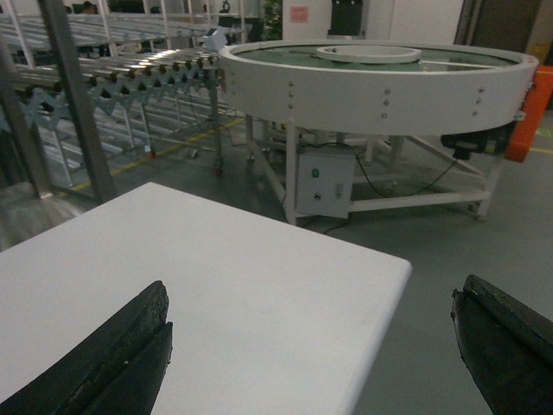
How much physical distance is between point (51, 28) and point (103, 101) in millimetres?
993

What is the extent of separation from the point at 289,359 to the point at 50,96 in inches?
62.12

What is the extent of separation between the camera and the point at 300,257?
0.478m

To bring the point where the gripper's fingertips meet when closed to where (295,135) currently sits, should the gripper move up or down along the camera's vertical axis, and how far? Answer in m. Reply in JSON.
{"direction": "up", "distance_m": 0.388}

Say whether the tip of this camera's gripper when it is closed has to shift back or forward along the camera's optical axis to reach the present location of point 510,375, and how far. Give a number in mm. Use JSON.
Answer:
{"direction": "back", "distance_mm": 22}

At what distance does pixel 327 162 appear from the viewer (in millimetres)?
1643

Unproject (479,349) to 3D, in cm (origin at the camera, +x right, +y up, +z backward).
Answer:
(5.0, -3.5, -9.0)

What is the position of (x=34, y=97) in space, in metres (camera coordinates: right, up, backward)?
(-0.985, 0.467, -1.366)

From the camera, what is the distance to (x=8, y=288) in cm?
43.8

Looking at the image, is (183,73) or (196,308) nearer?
(196,308)

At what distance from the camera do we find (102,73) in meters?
1.667

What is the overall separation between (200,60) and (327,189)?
122.9 centimetres

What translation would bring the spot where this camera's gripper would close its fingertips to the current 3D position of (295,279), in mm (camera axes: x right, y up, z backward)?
(5, -58, -340)

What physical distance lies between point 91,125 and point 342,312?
2.703ft

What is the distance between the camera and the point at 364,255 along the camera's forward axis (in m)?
0.478

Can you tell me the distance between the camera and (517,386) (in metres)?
0.076

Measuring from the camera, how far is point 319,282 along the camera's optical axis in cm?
43.4

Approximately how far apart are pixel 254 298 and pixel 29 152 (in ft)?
3.762

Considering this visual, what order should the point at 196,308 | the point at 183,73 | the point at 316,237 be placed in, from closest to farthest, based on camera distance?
the point at 196,308 → the point at 316,237 → the point at 183,73

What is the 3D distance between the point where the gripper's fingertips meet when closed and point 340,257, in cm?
38.3

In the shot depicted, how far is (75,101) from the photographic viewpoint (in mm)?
831

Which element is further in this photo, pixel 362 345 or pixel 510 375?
pixel 362 345

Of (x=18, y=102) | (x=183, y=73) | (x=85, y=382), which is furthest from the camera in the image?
(x=183, y=73)

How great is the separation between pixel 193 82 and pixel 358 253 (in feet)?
6.672

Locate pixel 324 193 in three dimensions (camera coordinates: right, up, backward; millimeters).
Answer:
(194, 111, -1723)

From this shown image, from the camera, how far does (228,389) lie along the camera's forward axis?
0.317 metres
